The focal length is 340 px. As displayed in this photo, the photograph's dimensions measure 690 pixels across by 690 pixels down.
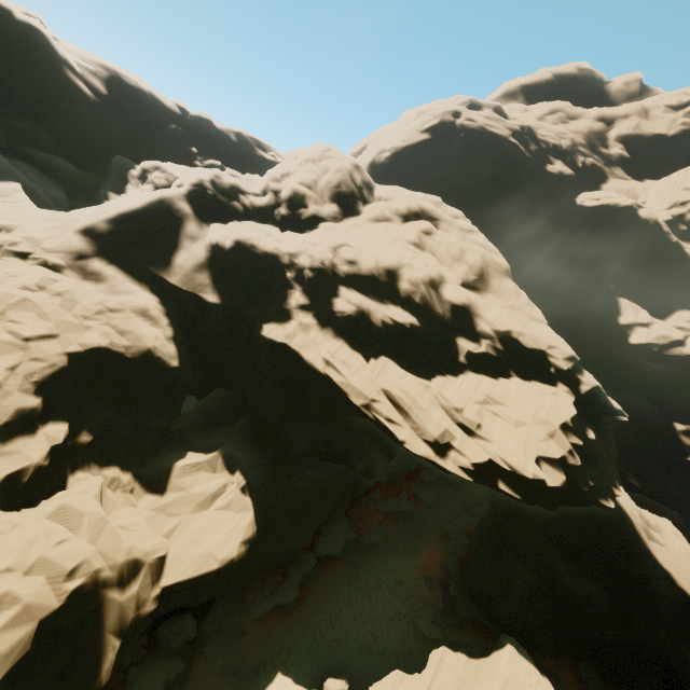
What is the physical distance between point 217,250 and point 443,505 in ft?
111

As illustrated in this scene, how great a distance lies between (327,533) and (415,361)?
15.0 m

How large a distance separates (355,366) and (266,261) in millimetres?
11026

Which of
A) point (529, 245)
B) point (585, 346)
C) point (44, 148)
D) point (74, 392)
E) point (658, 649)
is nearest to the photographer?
point (74, 392)

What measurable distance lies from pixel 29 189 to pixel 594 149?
3488 inches

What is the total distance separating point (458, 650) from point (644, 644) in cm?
1446

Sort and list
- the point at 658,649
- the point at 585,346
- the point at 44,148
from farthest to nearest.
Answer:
the point at 585,346, the point at 44,148, the point at 658,649

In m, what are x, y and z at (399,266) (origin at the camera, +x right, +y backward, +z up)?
(3.50, -22.16, 5.02)

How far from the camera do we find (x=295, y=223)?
96.9ft

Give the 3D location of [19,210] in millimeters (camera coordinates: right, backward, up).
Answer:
(-21096, -22391, 8711)

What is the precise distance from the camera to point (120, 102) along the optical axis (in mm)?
40781

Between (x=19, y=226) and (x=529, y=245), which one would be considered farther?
(x=529, y=245)

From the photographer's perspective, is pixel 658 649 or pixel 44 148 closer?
pixel 658 649

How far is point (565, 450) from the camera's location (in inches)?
656

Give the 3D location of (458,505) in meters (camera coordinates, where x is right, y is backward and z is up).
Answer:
(12.70, -38.53, -17.88)

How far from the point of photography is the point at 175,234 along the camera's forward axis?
2627 centimetres

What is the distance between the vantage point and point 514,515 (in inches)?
1048

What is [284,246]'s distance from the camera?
2638 cm

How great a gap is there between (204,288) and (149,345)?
597 cm

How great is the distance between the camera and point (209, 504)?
18.7m

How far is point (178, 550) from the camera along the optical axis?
53.7 feet

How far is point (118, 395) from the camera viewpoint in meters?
19.1

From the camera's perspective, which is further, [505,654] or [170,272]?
[170,272]
